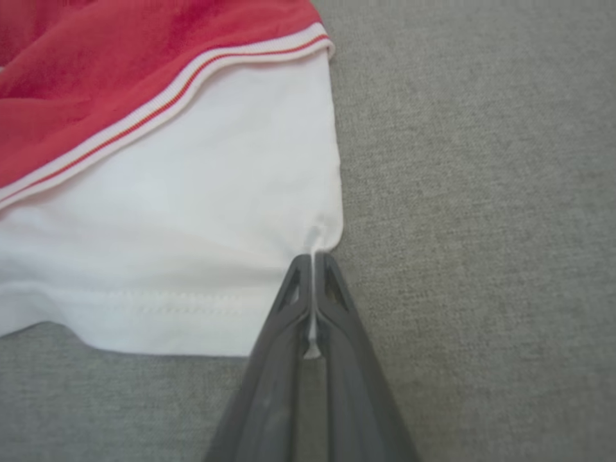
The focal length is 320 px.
**Question:** how about the white sleeve at [169, 212], is it farther than 6 cm from the camera
Reply YES or NO.
**Answer:** YES

**Question:** how about pixel [247, 72], is it farther than 21 cm from the camera
Reply YES or NO.
**Answer:** NO

**Question:** how about pixel [183, 256], is it farther than 20 cm from the camera
Reply YES or NO.
**Answer:** NO

**Question:** how about pixel [519, 142], is it farther than 7 cm from the camera
Reply YES or NO.
**Answer:** YES

**Question:** how about pixel [475, 428], is it farther than 10 cm from the camera
Reply YES or NO.
**Answer:** NO

